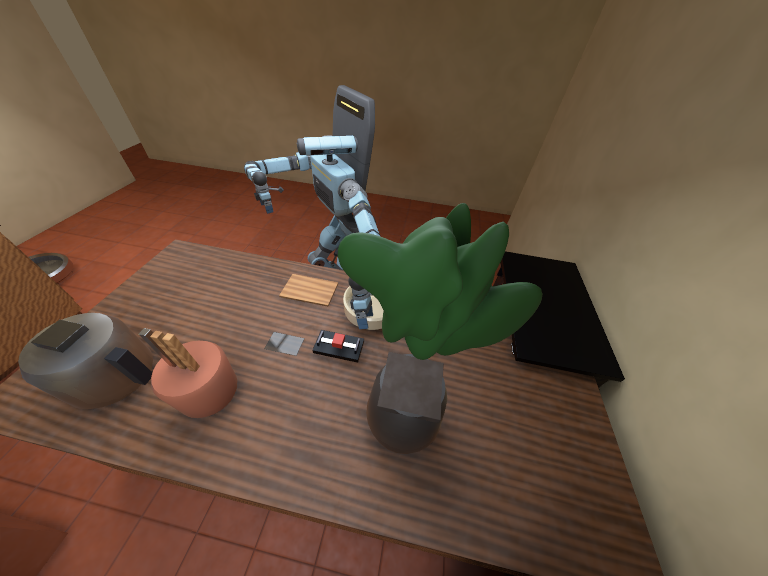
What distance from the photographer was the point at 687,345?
1037 millimetres

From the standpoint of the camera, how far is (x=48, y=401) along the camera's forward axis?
3.646 ft

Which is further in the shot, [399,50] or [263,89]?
[263,89]

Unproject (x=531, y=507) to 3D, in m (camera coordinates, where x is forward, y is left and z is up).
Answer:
(0.976, -0.509, -0.758)

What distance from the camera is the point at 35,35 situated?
287.9cm

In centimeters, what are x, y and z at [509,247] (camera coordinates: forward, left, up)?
(323.7, -143.8, 46.4)

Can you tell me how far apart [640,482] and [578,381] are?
40.4cm

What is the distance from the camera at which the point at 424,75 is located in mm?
3177

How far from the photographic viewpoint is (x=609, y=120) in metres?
1.775

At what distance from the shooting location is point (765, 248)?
85.9 centimetres

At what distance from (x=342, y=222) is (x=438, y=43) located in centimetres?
242.0

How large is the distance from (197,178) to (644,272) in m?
5.262

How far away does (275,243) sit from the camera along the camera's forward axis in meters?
3.337

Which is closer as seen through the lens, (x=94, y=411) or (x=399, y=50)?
(x=94, y=411)

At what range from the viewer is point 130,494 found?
165.6cm

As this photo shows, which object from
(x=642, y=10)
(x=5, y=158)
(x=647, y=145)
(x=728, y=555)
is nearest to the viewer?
(x=728, y=555)

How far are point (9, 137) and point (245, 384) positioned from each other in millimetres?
4041

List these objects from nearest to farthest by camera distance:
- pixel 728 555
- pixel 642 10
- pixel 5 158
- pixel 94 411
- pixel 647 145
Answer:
pixel 728 555, pixel 94 411, pixel 647 145, pixel 642 10, pixel 5 158

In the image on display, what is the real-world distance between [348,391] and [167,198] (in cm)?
419.4

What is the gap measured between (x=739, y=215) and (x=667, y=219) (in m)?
0.282

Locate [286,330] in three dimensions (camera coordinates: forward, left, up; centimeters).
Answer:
(141.0, 48.7, -21.2)

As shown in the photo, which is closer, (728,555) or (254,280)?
(728,555)

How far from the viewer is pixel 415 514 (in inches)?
37.10
